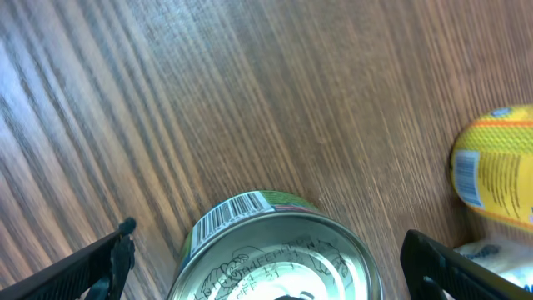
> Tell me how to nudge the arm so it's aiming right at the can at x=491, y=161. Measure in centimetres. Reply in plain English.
Just 10 cm right and 2 cm up.
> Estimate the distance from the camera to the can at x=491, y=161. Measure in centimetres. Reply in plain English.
12 cm or so.
